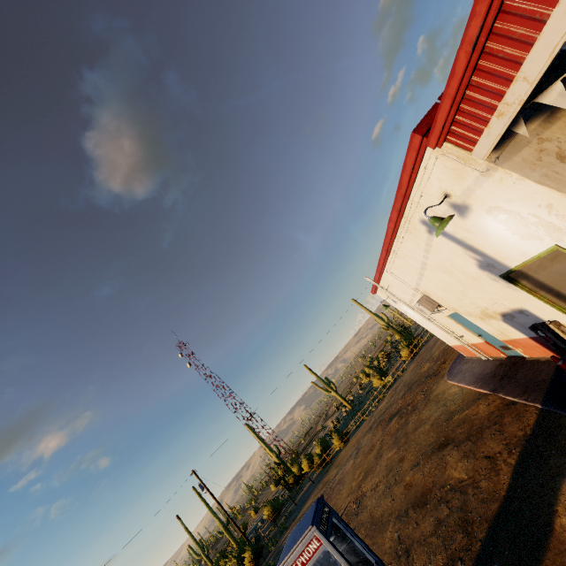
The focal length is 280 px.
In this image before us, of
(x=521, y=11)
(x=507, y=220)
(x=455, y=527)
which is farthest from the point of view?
(x=455, y=527)

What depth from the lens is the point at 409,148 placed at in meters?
4.40

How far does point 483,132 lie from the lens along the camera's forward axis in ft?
11.5

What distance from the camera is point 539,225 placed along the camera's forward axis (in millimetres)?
4086

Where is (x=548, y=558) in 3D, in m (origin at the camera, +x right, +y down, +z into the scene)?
(3.85, 3.99, 4.10)

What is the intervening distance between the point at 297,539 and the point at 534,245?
5.99 m

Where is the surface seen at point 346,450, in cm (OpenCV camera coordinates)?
(524, 1388, 2344)

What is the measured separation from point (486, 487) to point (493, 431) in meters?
1.62

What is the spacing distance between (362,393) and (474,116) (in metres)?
49.0

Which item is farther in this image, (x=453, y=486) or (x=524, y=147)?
(x=453, y=486)

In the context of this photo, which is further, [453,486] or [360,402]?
[360,402]

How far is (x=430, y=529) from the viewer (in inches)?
268

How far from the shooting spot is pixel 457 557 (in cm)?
550

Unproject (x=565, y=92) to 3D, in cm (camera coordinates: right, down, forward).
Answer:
(294, -198, 295)

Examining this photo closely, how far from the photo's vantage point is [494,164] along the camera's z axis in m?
3.77

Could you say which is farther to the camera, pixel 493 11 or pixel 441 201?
pixel 441 201

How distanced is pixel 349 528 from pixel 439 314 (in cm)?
770

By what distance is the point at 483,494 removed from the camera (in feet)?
20.0

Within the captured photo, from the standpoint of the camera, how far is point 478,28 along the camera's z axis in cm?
261

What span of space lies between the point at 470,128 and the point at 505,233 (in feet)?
6.73

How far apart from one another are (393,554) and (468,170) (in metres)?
9.37

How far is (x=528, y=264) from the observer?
502 centimetres

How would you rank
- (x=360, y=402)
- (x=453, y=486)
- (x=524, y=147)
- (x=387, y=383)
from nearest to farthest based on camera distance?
(x=524, y=147) < (x=453, y=486) < (x=387, y=383) < (x=360, y=402)
